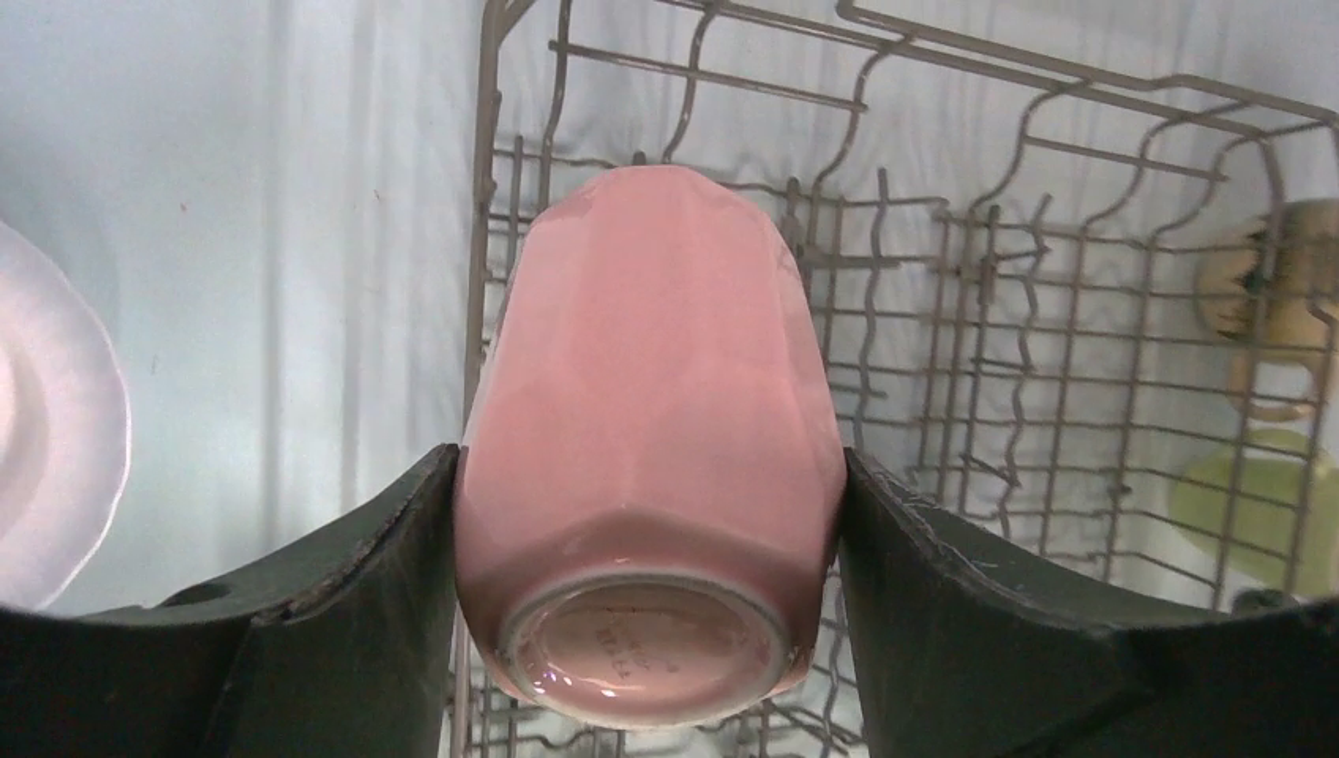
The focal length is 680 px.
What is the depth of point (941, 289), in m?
0.392
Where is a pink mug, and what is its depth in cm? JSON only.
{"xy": [648, 348], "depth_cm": 11.7}
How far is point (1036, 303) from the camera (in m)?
0.414
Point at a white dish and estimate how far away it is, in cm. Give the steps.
Location: (48, 425)
Opposite edges: (66, 280), (66, 589)
Span in pixels = 589 − 280 = 309 px
Real span ≈ 11.6 cm
Depth = focal length × real span / span in pixels = 680 × 11.6 / 309 = 25.5 cm
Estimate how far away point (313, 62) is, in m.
0.286
